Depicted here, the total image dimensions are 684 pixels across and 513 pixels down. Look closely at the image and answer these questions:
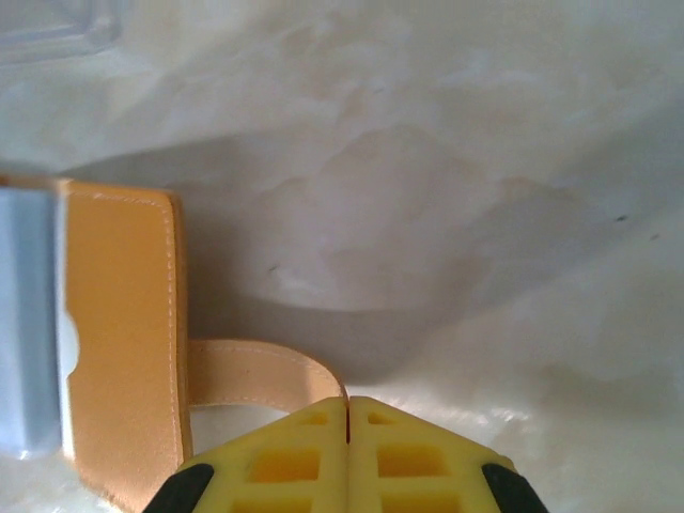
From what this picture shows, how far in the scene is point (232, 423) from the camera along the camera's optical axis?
0.457 ft

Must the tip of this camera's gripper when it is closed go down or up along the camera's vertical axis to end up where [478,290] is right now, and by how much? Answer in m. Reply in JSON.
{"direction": "up", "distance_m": 0.028}

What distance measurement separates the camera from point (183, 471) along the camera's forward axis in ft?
0.202

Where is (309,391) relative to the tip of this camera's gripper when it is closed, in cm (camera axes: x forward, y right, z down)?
(2.8, -1.0, 0.2)

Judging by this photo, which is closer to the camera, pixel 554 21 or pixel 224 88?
pixel 554 21

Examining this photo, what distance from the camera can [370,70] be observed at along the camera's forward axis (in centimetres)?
11.1

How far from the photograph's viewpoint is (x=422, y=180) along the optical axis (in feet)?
0.364

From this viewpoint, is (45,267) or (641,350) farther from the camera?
(45,267)

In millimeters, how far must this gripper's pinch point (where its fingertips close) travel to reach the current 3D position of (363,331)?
33

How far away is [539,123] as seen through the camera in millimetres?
101

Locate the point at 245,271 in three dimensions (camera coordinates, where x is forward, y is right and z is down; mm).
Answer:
(130, -30, 3)

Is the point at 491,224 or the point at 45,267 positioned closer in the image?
the point at 491,224

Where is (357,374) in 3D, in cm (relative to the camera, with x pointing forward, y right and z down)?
(12.4, 0.5, 3.4)

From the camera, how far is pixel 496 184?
4.17 inches

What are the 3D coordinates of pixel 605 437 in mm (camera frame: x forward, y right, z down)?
(107, 68, 45)

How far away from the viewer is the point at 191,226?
13.4 cm

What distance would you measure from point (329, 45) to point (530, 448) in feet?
0.399

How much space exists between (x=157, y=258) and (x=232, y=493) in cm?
7.1

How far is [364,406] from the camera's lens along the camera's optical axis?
8.4 centimetres

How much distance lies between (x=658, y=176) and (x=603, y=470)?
75 mm

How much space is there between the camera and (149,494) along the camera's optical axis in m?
0.121

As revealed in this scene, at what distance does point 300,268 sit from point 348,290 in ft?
0.052

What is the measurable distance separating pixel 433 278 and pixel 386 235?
0.057ft

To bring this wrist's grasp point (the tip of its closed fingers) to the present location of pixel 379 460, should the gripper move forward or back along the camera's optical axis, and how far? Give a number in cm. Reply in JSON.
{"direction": "back", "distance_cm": 2.3}

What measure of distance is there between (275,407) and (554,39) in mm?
123
